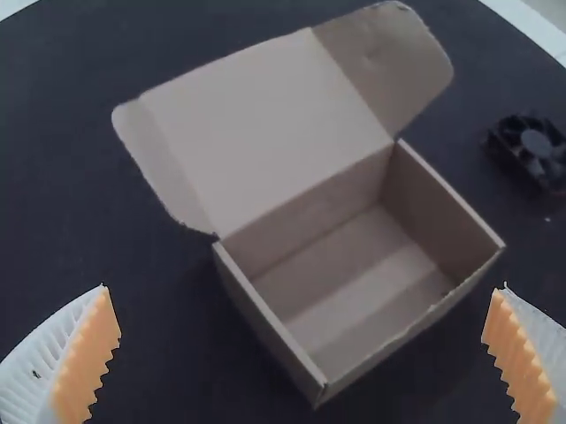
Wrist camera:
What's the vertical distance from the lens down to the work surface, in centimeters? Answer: 37.6
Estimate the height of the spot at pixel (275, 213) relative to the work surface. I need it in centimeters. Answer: 8.3
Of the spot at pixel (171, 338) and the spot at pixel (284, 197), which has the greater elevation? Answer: spot at pixel (284, 197)
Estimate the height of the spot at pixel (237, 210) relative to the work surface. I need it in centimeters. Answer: 9.3
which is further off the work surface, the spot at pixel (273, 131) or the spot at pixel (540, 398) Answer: spot at pixel (540, 398)
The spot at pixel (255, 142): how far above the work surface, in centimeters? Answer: 10.6
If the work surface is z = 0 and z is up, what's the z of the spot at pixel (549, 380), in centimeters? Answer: 28.3
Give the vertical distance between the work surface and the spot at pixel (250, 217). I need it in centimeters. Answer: 9.0
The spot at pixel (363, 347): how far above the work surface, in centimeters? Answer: 0.0
